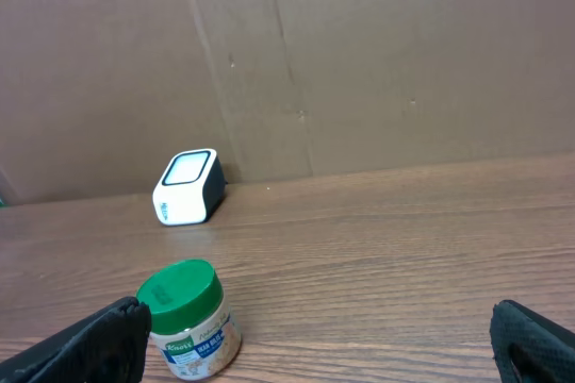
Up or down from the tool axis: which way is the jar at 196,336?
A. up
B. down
B
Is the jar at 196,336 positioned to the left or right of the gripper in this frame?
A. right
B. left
B
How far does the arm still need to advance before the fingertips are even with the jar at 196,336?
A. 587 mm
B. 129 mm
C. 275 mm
B
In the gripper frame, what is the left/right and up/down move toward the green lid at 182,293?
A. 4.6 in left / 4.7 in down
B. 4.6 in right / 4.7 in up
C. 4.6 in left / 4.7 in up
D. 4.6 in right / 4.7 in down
A
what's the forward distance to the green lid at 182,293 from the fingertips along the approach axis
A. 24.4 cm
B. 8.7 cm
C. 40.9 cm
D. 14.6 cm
D
